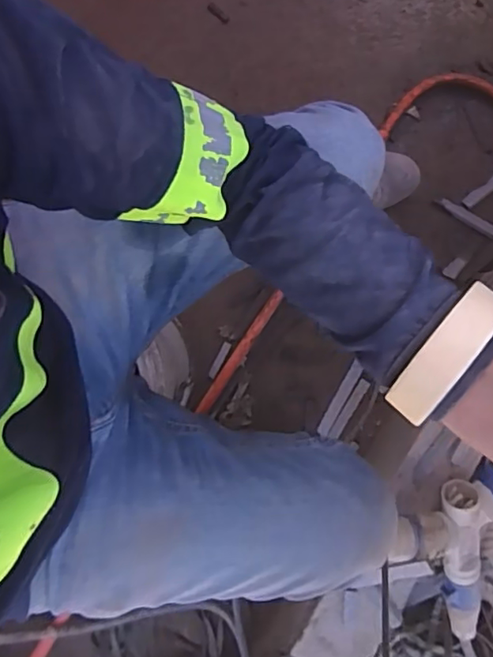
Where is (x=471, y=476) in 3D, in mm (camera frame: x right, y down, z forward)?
(312, 196, 754)

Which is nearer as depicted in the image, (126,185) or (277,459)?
(126,185)

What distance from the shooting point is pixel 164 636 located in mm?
1037

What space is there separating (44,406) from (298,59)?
0.813 meters

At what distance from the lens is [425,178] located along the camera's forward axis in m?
0.937

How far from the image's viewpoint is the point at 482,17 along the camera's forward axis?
89.1 centimetres

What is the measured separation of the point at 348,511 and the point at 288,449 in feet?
0.255

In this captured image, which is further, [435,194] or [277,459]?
[435,194]

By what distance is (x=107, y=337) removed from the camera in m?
0.491

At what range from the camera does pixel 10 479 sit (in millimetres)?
332

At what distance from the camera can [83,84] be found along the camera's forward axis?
9.59 inches

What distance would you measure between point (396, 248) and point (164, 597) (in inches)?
15.03

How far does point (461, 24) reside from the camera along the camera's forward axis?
89.8 cm

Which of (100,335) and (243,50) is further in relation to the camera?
(243,50)

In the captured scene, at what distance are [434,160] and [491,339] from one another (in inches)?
30.24

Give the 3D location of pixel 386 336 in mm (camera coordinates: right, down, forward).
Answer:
(81, 3, 301)

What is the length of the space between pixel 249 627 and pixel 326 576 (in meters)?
0.462

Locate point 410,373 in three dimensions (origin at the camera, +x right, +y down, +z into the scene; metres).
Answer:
(0.090, 0.022, 0.291)

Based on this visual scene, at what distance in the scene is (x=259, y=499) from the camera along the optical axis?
0.502 m

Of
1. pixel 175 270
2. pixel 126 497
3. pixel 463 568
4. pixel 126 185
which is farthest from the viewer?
pixel 463 568

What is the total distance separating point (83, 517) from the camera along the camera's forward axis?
52.4 centimetres

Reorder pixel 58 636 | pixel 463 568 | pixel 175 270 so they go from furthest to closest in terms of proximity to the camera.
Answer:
pixel 58 636 > pixel 463 568 > pixel 175 270

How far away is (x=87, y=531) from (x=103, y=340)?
0.164 m
